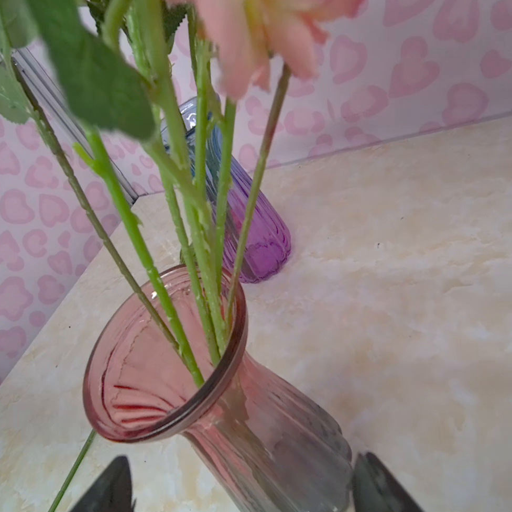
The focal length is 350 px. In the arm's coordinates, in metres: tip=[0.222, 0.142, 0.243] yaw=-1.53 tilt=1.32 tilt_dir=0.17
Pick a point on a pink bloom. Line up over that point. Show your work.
Pink bloom: at (259, 13)
Going straight down, the gripper lands: below the image
Offset right in the image ≈ 0.047 m
Offset up in the image ≈ 0.039 m
Image right, in the arm's axes = (cos(yaw), sin(yaw)) = (cos(-1.53), sin(-1.53)) = (0.041, -0.999)
Image up, in the arm's axes = (-sin(yaw), cos(yaw)) = (0.999, 0.041)
Move = offset right * image right + offset up * image up = 0.047 * (0.041, -0.999) + 0.039 * (0.999, 0.041) = (0.041, -0.045) m
Goal = tip + move = (0.222, 0.142) + (0.041, -0.045) = (0.263, 0.097) m
Length of the move = sqrt(0.041^2 + (-0.045)^2) = 0.061 m
Lined up to begin with (within 0.02 m)? 0.061 >= 0.02, so no
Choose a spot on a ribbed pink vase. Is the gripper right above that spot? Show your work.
Ribbed pink vase: at (266, 438)
Going straight down, the gripper lands: below the image
Offset right in the image ≈ -0.040 m
Offset up in the image ≈ 0.060 m
Image right, in the arm's axes = (cos(yaw), sin(yaw)) = (cos(-1.53), sin(-1.53)) = (0.041, -0.999)
Image up, in the arm's axes = (-sin(yaw), cos(yaw)) = (0.999, 0.041)
Move = offset right * image right + offset up * image up = -0.040 * (0.041, -0.999) + 0.060 * (0.999, 0.041) = (0.058, 0.042) m
Goal = tip + move = (0.222, 0.142) + (0.058, 0.042) = (0.280, 0.184) m
Length of the move = sqrt(0.058^2 + 0.042^2) = 0.072 m
Lined up (within 0.02 m)? 0.072 >= 0.02, so no
